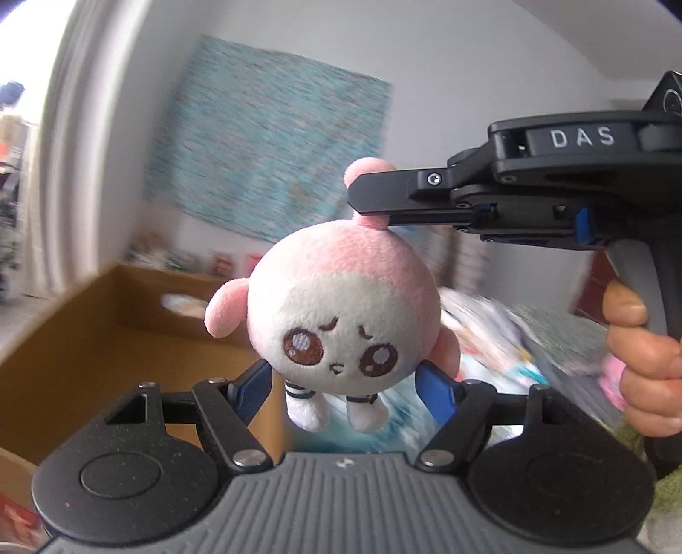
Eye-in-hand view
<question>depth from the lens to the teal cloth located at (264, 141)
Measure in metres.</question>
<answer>The teal cloth located at (264, 141) sits about 1.624 metres away.</answer>
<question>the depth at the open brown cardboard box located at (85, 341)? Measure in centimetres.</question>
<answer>I'd say 32.7 centimetres.</answer>
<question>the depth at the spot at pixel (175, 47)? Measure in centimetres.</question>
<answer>Approximately 117.9 centimetres.</answer>
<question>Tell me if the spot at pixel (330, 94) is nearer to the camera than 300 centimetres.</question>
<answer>Yes</answer>
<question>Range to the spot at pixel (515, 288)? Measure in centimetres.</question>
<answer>It's roughly 213.0 centimetres from the lens.</answer>
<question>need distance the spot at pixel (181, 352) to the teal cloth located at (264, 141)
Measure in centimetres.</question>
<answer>That's roughly 153.0 centimetres.</answer>
